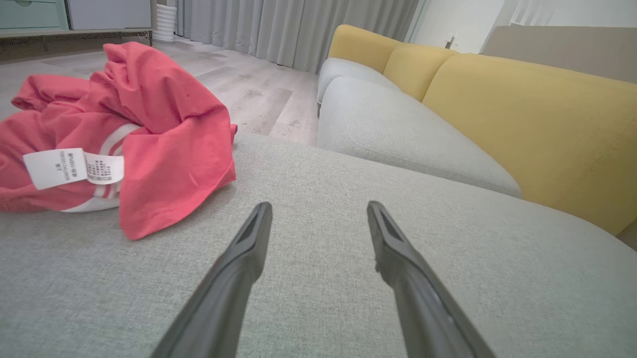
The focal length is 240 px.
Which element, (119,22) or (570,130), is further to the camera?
(119,22)

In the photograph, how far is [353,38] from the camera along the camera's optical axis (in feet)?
8.027

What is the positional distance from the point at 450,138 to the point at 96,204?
87.0 centimetres

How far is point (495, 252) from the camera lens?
27.7 cm

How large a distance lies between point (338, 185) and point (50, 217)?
0.896 feet

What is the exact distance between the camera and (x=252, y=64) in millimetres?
2814

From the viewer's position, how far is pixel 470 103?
1081 mm

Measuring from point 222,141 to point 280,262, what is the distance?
5.53 inches

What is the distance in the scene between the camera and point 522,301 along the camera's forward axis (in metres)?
0.226

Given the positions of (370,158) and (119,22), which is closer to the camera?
(370,158)

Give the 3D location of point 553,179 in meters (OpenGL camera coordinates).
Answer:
(0.652, 0.030, -0.652)

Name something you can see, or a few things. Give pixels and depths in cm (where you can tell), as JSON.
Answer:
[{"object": "garment", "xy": [164, 129]}, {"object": "label", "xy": [74, 167], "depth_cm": 16.2}]

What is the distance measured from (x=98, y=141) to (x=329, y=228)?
21.3 cm

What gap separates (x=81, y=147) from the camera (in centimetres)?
17.7

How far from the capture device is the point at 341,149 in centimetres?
65.8

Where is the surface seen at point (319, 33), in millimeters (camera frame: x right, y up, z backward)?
(12, 2073, -3172)

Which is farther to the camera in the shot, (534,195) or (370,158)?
(534,195)

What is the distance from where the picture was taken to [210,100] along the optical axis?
24.9cm
